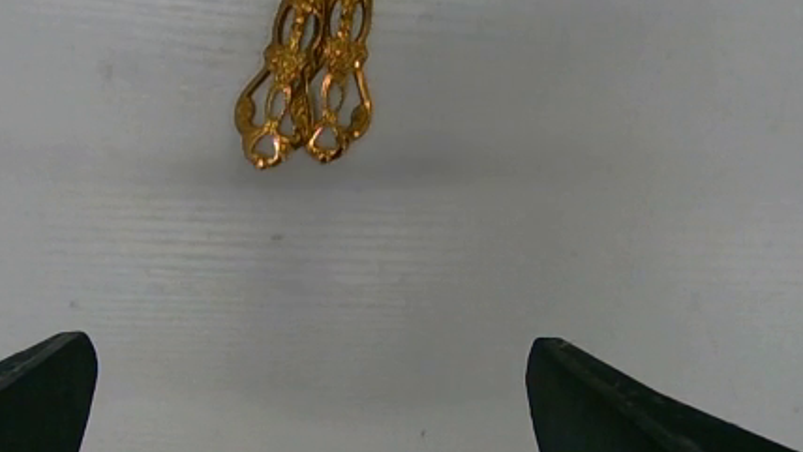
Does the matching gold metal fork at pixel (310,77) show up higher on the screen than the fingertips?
yes

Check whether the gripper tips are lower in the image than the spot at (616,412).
no

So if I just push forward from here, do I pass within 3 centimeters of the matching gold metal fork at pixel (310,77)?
yes

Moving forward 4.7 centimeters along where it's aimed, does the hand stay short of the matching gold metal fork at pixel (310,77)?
yes

